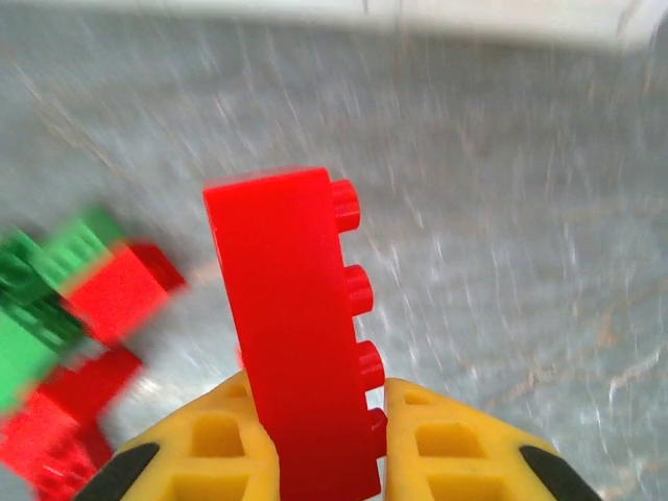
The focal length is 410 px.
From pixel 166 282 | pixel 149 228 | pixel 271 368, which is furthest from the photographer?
pixel 149 228

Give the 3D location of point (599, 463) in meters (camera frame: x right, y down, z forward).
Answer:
(0.150, 0.125, 0.232)

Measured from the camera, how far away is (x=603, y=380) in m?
0.230

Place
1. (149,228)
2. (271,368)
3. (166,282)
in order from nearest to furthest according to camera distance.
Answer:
(271,368) → (166,282) → (149,228)

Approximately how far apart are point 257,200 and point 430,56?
0.195 m

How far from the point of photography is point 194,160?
0.715 ft

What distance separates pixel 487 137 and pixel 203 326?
0.187m

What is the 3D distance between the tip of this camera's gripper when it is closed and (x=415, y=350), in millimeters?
141

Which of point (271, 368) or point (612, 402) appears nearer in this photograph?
point (271, 368)

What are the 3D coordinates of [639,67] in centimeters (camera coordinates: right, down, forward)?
(16.7, -10.0, 22.4)

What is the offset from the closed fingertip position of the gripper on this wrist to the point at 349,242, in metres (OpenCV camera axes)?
(0.006, -0.038, 0.129)

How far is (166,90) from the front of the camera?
0.216 metres

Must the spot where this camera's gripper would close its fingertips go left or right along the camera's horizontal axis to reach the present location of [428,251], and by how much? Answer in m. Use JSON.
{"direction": "right", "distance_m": 0.049}

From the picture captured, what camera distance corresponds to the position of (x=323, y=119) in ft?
0.720

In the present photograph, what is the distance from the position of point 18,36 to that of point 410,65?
0.680ft

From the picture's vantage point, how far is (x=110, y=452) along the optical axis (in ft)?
0.717

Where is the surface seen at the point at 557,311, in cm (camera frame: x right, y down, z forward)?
(12.4, 3.6, 22.8)

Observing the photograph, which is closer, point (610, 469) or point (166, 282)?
point (166, 282)

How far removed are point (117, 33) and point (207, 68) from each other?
0.165ft

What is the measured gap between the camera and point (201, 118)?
21.7 centimetres

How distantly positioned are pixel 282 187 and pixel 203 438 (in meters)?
0.044

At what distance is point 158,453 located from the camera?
6.1 cm

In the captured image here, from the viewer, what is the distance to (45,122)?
214 millimetres

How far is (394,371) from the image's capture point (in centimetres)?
22.6

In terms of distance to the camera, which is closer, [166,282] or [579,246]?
[166,282]

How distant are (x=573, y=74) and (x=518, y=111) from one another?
37mm

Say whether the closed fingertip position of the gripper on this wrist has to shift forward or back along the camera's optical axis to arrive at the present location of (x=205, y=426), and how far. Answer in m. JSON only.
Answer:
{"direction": "back", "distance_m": 0.024}
